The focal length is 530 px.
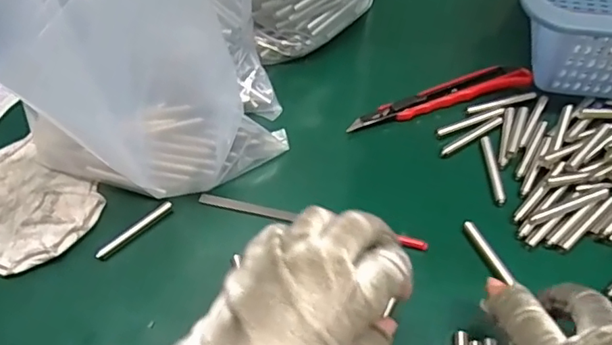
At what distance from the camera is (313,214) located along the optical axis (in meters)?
0.272

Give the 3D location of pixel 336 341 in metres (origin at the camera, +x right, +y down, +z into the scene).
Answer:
(0.013, 0.072, 0.228)

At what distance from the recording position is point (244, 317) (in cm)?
24.1

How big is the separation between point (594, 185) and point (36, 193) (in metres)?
0.393

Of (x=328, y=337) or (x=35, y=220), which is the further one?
(x=35, y=220)

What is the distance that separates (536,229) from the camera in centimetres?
34.9

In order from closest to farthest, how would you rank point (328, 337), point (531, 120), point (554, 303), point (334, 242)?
point (328, 337)
point (334, 242)
point (554, 303)
point (531, 120)

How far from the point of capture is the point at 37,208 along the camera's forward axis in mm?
371

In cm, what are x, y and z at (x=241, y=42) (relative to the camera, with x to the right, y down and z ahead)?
(-4.9, -9.7, 40.3)

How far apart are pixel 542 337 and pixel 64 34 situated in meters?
0.282

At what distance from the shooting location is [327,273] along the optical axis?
245 mm

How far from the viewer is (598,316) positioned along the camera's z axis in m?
0.255

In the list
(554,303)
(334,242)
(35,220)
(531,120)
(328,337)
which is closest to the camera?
(328,337)

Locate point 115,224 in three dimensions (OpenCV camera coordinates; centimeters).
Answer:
(-13.4, 3.6, 37.6)

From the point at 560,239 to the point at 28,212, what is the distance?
1.172 ft

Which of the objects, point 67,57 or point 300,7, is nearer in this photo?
point 67,57

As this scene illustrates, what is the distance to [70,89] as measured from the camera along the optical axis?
0.294 metres

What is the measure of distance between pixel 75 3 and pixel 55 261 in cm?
17.6

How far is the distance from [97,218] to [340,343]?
223mm

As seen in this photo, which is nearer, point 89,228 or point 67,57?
point 67,57

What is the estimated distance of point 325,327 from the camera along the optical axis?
0.751 feet

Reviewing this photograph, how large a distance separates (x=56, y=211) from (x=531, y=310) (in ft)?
0.997

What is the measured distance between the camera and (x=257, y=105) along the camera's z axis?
432mm
